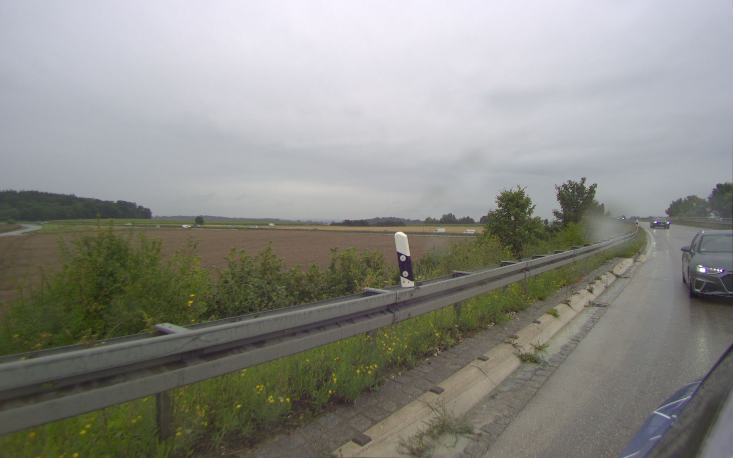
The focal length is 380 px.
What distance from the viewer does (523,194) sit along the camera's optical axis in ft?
74.5

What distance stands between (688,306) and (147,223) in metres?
9.45

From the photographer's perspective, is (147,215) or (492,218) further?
(492,218)

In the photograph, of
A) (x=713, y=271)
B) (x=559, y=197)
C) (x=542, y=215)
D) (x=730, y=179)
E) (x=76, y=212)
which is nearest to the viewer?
(x=76, y=212)

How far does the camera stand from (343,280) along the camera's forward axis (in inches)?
384

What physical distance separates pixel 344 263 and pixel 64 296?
5878 millimetres

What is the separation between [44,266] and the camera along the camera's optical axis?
447 centimetres

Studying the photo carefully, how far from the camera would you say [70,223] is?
4738 mm

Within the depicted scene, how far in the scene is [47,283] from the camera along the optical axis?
4.55m

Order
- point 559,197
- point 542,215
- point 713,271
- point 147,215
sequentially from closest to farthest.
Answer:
point 147,215 < point 713,271 < point 542,215 < point 559,197

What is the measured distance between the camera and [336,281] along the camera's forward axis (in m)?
10.7

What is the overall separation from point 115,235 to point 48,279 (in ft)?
2.87

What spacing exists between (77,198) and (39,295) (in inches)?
47.9

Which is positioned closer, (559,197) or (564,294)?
(564,294)

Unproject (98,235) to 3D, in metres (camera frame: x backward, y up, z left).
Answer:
(-4.98, -0.14, 3.46)

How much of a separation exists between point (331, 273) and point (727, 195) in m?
86.3

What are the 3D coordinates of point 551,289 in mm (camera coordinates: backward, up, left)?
(-7528, -1249, -3772)

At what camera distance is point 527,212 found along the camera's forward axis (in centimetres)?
2191

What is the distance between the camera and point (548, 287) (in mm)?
7705

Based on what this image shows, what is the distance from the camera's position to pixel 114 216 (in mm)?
5138

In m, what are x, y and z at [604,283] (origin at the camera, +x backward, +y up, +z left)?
(-9.24, -1.38, -5.92)

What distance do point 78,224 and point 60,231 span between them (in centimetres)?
25

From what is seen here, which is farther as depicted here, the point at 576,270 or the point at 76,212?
the point at 576,270
